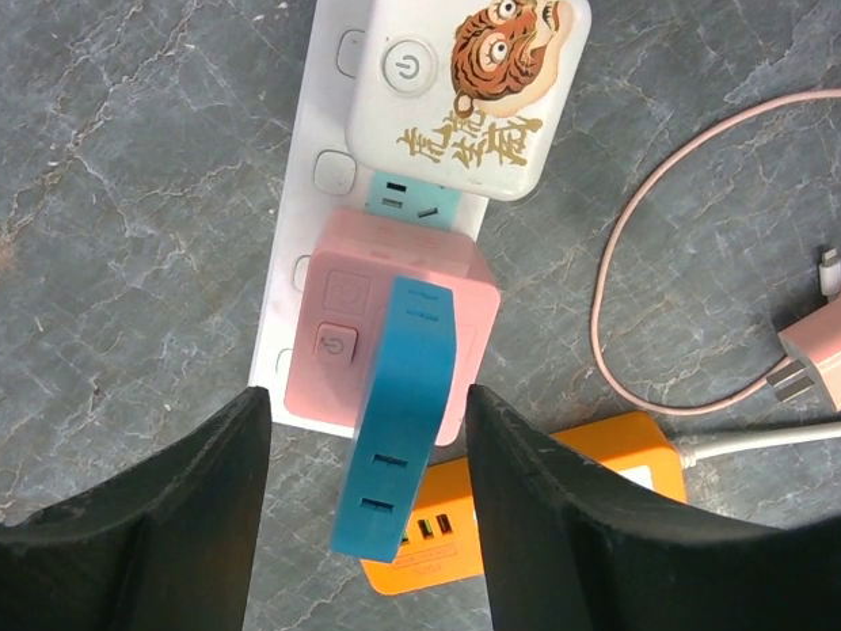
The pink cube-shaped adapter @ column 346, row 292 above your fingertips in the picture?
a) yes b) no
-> a) yes
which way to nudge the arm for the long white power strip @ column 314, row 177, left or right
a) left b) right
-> a) left
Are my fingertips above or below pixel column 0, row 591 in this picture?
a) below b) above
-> b) above
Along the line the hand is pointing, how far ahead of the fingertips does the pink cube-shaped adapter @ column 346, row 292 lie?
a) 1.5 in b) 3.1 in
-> a) 1.5 in
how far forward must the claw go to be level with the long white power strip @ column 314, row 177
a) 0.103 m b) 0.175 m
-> a) 0.103 m
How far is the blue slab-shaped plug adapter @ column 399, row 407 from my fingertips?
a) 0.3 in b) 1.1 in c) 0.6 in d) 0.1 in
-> b) 1.1 in
